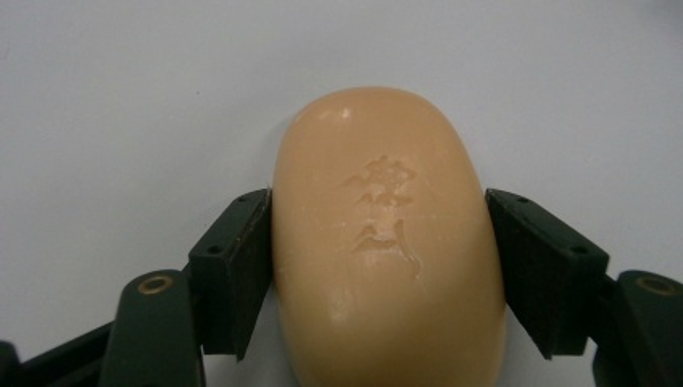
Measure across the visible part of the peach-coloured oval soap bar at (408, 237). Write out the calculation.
Real span ≈ 5.2 cm
Edges: (274, 237), (493, 237)
Apparent span = 493 − 274 = 219 px
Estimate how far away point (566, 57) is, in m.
0.14
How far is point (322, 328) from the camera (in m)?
0.07
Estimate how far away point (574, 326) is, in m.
0.07
